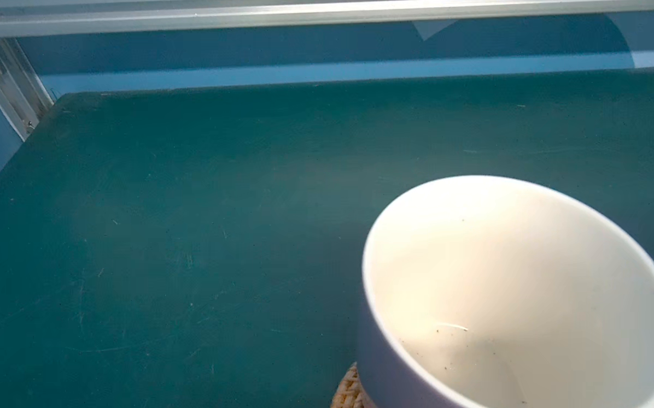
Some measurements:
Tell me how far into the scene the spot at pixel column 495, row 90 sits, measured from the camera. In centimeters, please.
37.6 cm

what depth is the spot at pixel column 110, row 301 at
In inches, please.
8.3 in

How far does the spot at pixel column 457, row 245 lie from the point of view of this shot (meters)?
0.130 m

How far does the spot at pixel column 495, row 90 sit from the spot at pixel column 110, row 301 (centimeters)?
36.8 cm

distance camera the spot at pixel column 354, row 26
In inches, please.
15.2 in

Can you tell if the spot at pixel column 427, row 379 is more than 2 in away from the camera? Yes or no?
Yes

